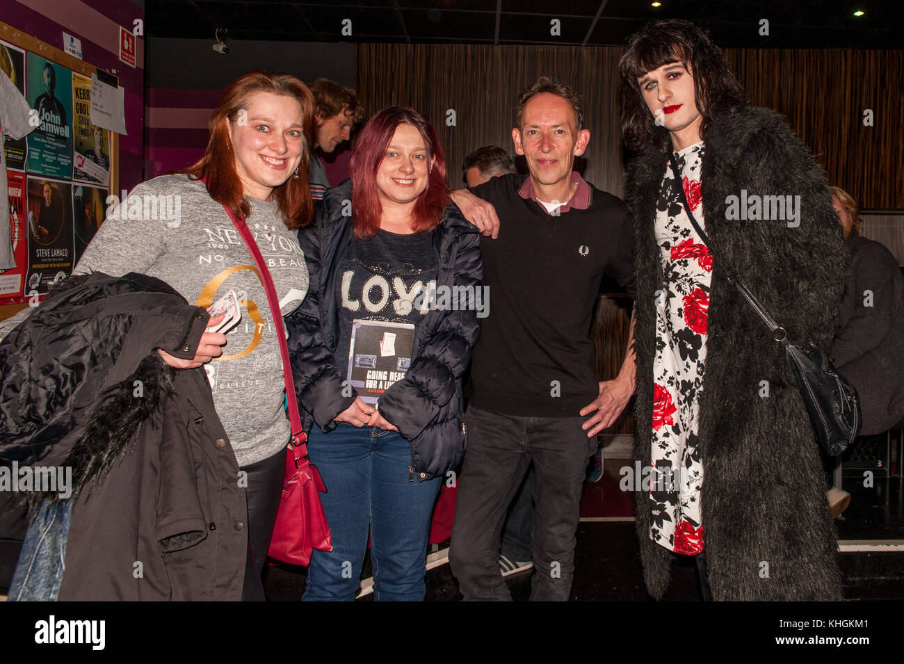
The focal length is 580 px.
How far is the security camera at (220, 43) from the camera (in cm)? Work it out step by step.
Endpoints: (220, 28), (220, 54)
True size ≈ 22.6 cm
Size in pixels = 54 − 28 = 26 px
Distance = focal length × true size ÷ size in pixels = 580 × 22.6 ÷ 26 = 504.2 cm
